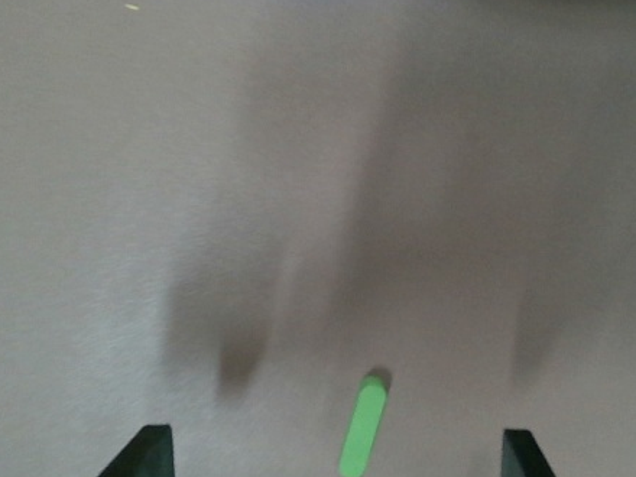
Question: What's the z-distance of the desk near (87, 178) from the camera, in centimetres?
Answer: 18.0 cm

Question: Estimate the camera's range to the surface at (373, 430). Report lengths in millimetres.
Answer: 177 mm

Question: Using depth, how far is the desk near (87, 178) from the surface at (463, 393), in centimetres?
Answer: 13.8 cm

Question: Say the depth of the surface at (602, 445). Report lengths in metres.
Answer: 0.181 m

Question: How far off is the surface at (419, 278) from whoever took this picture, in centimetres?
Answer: 17.8 cm

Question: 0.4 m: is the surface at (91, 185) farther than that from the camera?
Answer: nope

